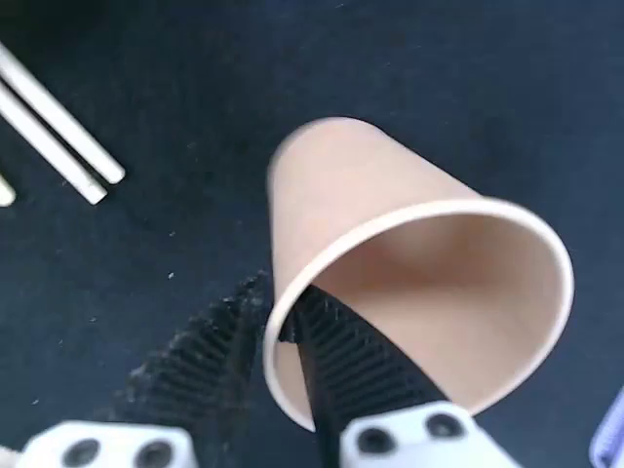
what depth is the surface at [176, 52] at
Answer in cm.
About 16.0 centimetres.

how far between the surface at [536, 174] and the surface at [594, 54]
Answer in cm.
About 5.7 centimetres.

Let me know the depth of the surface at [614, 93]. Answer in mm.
About 203 millimetres.

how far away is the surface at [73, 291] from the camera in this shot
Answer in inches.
About 6.8 inches.

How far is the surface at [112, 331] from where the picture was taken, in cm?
About 18.0 centimetres.

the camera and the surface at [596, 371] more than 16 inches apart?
No.

